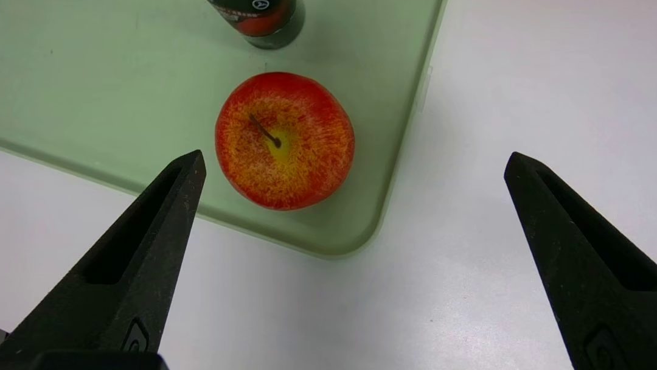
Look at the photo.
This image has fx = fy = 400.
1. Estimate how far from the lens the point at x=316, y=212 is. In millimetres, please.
268 mm
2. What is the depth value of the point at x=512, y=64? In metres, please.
0.251 m
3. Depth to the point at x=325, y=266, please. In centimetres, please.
26.8 cm
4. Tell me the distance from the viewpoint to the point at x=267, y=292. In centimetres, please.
27.4 cm
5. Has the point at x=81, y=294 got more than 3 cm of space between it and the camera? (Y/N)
Y
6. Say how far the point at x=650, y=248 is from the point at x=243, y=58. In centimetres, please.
28.5 cm
